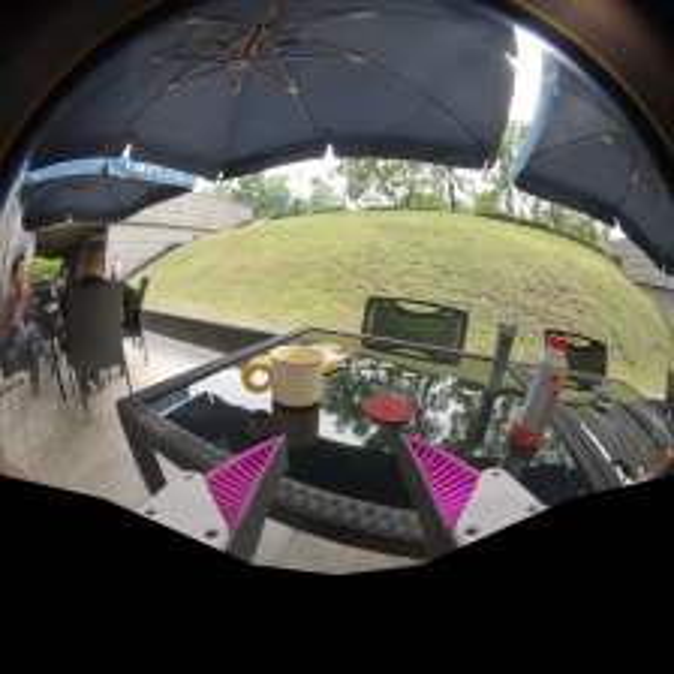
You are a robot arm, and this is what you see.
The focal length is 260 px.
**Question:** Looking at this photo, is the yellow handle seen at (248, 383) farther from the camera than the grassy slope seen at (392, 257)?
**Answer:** Nope.

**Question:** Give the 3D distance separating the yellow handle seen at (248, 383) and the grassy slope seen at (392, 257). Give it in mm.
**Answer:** 4033 millimetres.

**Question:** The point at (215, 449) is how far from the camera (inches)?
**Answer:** 10.9 inches.

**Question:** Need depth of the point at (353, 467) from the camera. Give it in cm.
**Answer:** 28.9 centimetres.

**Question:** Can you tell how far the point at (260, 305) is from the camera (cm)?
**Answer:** 378.9 centimetres.

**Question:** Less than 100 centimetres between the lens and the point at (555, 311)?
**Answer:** Nope.

